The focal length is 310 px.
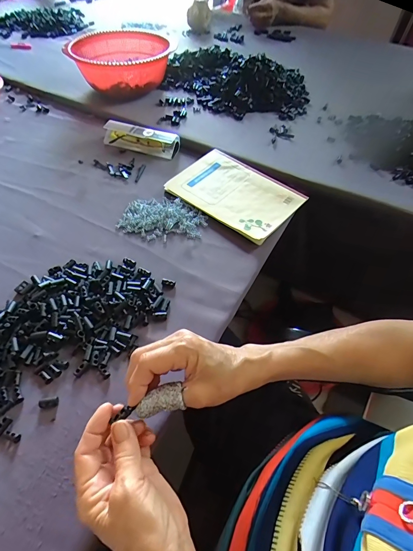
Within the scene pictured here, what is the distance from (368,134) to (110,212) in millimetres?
534

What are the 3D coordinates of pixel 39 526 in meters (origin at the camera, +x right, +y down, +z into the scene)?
(-0.146, 0.219, 0.274)

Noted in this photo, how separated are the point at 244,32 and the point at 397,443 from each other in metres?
1.295

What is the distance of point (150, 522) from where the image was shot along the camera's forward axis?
0.726 ft

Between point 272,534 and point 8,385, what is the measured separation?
0.298 meters

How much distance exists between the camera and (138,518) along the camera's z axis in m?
0.221

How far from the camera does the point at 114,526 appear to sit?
222mm

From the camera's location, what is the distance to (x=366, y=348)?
0.328 m

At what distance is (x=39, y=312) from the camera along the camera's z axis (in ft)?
1.279

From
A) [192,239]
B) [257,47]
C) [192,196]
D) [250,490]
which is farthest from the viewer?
[257,47]

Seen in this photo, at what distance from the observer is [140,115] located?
28.60 inches

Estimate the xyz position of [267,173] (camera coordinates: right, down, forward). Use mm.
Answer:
(113, -188, 578)

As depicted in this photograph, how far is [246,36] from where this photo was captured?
1.081 metres

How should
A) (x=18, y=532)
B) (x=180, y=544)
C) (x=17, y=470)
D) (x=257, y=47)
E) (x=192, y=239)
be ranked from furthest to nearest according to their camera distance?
(x=257, y=47) > (x=192, y=239) > (x=17, y=470) > (x=18, y=532) > (x=180, y=544)

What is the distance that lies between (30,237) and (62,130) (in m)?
0.329

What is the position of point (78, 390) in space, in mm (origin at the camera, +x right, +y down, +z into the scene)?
(-140, 126, 344)

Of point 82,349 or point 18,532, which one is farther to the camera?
point 82,349

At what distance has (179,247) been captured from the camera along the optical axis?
480 mm

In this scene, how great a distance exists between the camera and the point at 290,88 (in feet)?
2.558

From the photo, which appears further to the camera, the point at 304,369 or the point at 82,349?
the point at 82,349

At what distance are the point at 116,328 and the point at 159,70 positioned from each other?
70.8 cm

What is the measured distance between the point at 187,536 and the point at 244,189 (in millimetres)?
474

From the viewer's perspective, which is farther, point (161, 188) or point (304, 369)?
point (161, 188)
